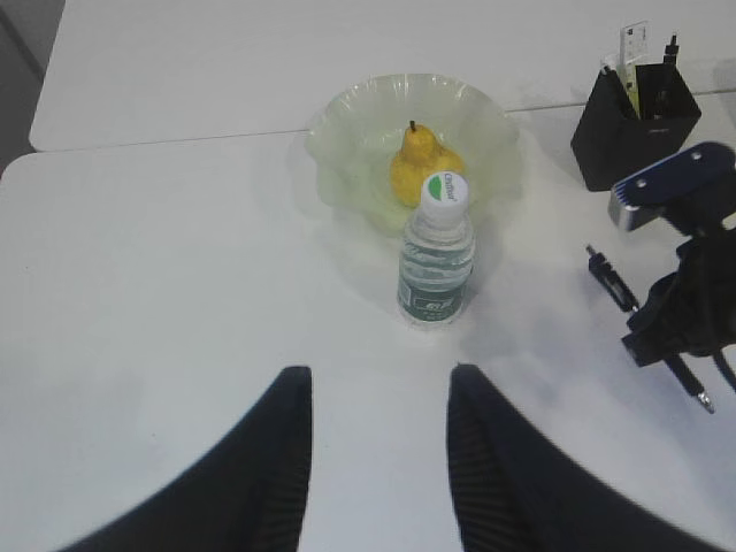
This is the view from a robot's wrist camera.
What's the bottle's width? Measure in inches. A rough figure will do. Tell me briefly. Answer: My estimate is 2 inches.
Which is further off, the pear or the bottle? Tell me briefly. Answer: That would be the pear.
